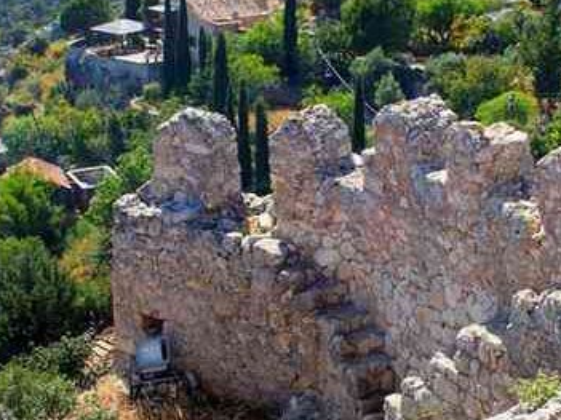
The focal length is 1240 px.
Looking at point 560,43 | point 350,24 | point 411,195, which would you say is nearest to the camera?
point 411,195

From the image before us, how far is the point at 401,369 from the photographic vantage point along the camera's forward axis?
11.3 m

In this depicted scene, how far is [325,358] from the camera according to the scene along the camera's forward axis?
12.1 meters

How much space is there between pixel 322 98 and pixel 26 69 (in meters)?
32.9

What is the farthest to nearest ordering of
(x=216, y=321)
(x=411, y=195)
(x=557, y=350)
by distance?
(x=216, y=321) > (x=411, y=195) > (x=557, y=350)

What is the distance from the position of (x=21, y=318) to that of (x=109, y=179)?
935 inches

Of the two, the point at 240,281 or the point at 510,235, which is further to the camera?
the point at 240,281

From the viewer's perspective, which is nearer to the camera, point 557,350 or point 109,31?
point 557,350

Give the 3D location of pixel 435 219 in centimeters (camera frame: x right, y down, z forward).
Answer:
(131, 8, 1044)

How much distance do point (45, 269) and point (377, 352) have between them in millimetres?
12017

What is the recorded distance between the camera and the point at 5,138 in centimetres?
5702

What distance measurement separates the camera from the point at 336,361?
1175cm

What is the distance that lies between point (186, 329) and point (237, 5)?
52301mm

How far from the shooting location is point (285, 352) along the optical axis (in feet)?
40.8

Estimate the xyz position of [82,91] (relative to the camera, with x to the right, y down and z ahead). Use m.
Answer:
(-9.76, -5.85, 62.33)

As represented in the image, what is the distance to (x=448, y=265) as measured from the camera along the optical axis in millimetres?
10380

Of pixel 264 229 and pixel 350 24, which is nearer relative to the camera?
pixel 264 229

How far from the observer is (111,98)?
58342 millimetres

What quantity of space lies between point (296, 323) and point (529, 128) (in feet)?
76.0

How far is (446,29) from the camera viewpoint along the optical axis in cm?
5150

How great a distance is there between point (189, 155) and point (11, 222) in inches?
1209

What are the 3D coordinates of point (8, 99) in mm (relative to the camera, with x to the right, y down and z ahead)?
(-15200, -6187, 71037)

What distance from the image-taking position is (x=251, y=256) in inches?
488
